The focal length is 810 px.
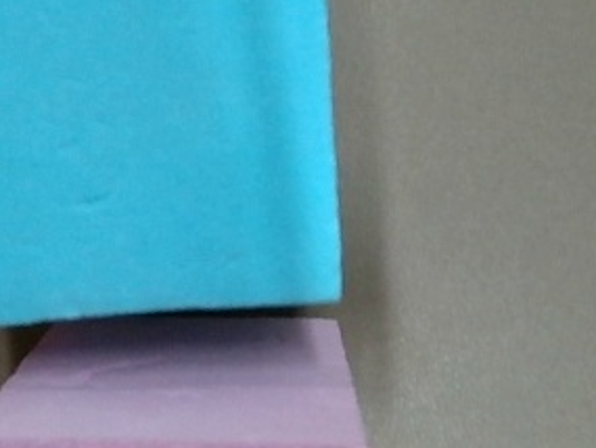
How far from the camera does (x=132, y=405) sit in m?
0.121

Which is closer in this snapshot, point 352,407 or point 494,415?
point 352,407

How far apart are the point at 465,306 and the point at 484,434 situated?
0.030 metres

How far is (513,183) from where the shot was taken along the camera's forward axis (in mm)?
184

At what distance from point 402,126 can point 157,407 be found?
90mm

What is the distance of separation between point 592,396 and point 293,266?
103mm

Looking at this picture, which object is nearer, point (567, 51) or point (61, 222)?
point (61, 222)

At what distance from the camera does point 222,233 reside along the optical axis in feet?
0.393

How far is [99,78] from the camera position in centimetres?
11.7

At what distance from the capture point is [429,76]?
0.180 m

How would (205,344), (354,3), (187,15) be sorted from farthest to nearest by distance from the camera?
(354,3), (205,344), (187,15)

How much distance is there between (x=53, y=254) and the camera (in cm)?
11.9

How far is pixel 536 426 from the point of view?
19.0 cm

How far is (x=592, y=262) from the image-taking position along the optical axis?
187 millimetres

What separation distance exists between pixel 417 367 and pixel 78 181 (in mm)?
99

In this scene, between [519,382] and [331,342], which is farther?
[519,382]

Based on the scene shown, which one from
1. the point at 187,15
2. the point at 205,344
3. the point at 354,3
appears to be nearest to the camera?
the point at 187,15

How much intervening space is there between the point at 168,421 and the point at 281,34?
0.190 feet

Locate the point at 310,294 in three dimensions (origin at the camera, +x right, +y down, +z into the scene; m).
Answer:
(0.002, 0.010, 0.121)

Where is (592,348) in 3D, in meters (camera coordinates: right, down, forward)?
(0.067, 0.028, 0.189)

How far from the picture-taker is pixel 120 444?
4.29 inches

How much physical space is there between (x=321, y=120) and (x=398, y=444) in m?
0.099

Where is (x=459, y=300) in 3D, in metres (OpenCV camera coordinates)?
(0.036, 0.017, 0.186)
